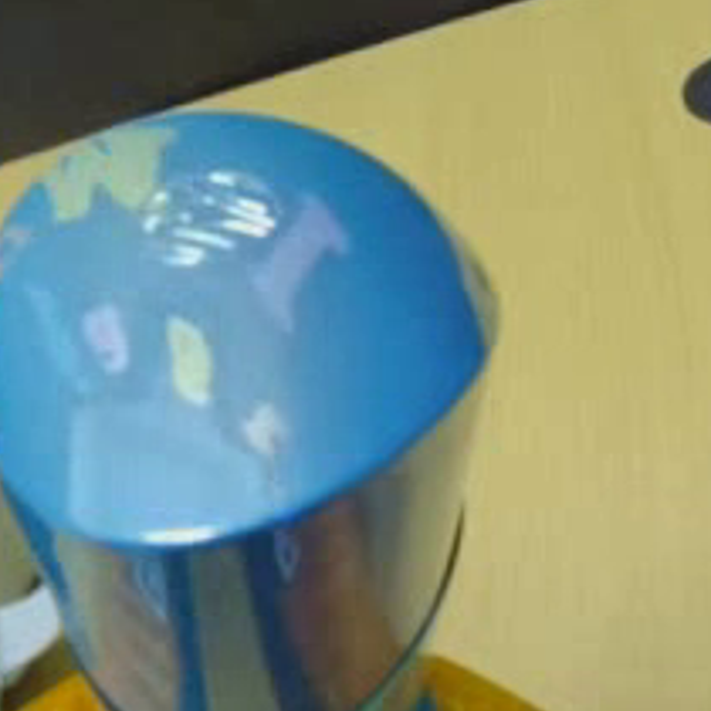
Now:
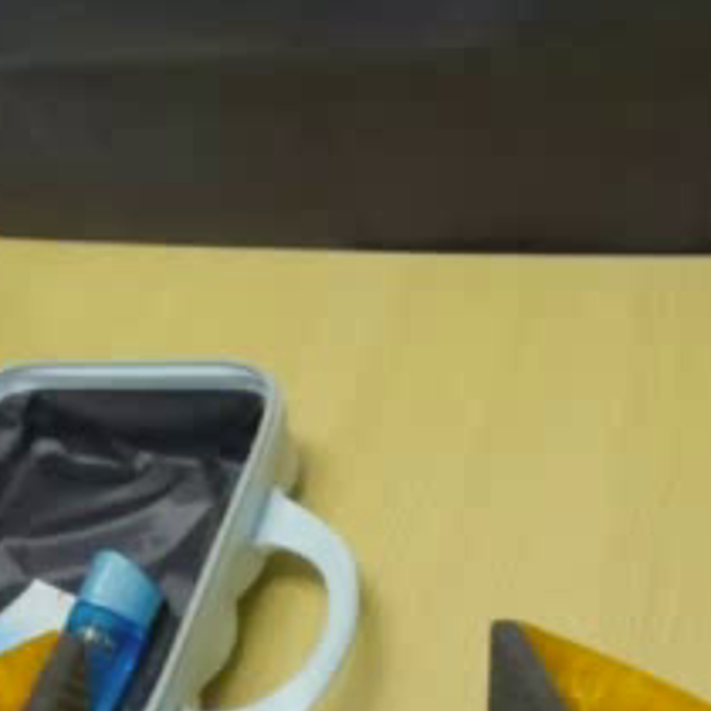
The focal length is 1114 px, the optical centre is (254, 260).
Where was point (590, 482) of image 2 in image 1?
hidden
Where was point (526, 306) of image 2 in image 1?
[290, 113]
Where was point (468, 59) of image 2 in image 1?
out of view
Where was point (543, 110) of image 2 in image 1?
out of view
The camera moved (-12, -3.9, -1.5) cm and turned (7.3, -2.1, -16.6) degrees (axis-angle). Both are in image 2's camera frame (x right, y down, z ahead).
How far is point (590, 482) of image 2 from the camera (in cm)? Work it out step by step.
Same point in image 1: hidden, so can't triangulate
Depth ≈ 60.2 cm
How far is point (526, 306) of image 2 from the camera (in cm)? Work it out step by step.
Same point in image 1: (290, 113)
Lens distortion: too large to triangulate
Depth ≈ 75.3 cm
